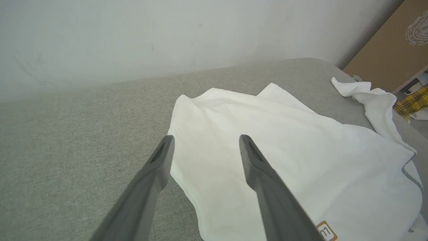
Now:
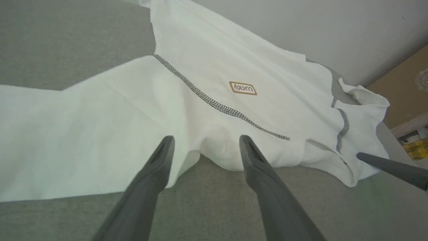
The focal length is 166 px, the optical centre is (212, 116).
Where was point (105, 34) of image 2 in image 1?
[56, 197]
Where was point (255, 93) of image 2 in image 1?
hidden
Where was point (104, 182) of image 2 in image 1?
out of view
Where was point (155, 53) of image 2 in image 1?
hidden
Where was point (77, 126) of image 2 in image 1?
out of view
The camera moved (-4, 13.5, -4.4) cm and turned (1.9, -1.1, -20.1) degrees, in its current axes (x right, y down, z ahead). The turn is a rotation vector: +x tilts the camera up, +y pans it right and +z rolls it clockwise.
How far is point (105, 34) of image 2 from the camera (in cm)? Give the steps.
Same point in image 1: (56, 197)
Lens distortion: too large to triangulate
Depth ≈ 20.9 cm
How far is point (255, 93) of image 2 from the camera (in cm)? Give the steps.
Same point in image 1: hidden, so can't triangulate
Depth ≈ 25.1 cm
